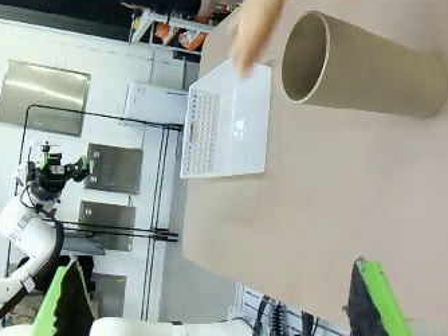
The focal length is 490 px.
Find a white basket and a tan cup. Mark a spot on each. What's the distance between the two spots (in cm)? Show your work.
White basket: pixel (227, 104), depth ≈ 106.2 cm
Tan cup: pixel (337, 63), depth ≈ 40.3 cm
Difference across the image ≈ 7.3 cm
Depth difference = 106.2 - 40.3 = 65.9 cm
Distance = √(difference across the image² + depth difference²) = √(7.3² + 65.9²) = 66.3 cm
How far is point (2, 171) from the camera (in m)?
3.923
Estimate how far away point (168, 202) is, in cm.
432.7
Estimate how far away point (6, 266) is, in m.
3.810
